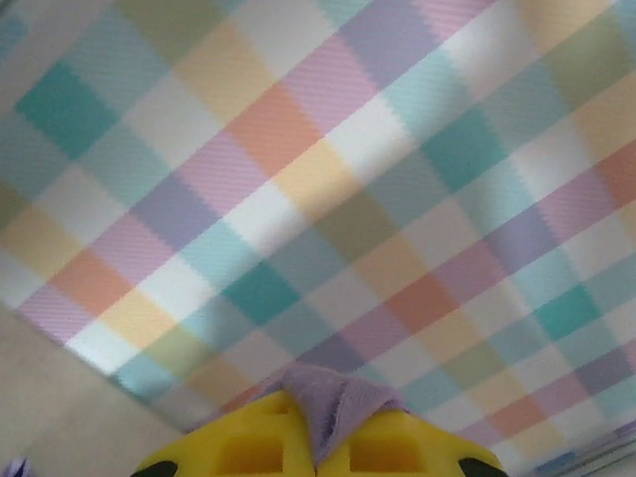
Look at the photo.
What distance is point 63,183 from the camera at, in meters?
0.57 m or so.
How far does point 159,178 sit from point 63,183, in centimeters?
Approximately 12 cm.
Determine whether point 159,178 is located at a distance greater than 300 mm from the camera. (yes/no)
yes
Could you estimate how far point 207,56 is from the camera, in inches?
Roughly 20 in from the viewpoint.
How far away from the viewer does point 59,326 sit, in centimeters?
67 cm.
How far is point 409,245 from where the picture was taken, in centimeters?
65 cm.
